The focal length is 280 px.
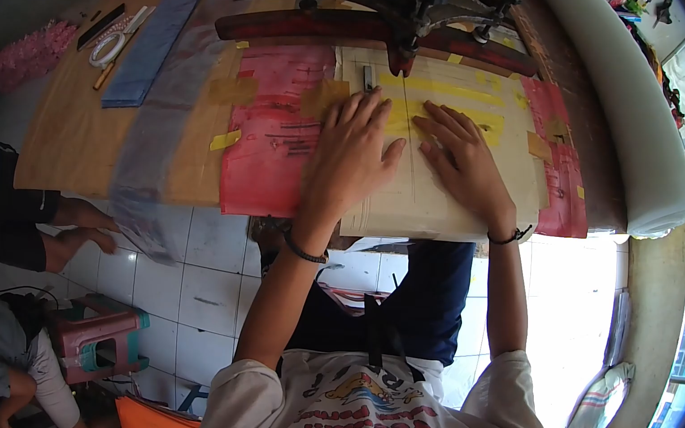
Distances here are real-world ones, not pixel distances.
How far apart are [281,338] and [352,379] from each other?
0.129m

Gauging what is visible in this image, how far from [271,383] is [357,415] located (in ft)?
0.357

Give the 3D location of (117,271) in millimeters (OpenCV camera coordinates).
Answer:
(-1142, 304, 1040)

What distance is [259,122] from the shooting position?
1.094 ft

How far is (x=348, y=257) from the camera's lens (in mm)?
1158

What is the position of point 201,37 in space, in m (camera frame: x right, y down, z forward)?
(-0.233, -0.307, 0.356)

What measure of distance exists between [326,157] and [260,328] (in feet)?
0.728

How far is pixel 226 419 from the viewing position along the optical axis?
0.207 metres

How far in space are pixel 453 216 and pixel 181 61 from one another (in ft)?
1.555

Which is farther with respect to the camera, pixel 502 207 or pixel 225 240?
pixel 225 240

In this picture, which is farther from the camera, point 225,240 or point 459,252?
point 225,240

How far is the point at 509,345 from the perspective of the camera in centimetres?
31.6

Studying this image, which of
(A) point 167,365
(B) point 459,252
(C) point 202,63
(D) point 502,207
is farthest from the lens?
(A) point 167,365

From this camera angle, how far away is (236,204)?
31.7 centimetres

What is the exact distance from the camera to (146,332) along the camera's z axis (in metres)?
0.973

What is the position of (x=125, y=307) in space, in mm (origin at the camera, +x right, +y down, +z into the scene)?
(-1073, 482, 1009)

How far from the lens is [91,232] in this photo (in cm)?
93.4

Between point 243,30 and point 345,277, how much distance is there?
3.277 ft

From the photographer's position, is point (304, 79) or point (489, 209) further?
point (304, 79)

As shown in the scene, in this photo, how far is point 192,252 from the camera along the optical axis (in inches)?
44.46

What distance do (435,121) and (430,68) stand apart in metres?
0.116

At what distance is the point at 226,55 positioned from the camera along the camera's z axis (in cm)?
35.4

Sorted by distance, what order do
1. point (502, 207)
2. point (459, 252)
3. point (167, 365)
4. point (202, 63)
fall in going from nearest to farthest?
point (502, 207) < point (202, 63) < point (459, 252) < point (167, 365)
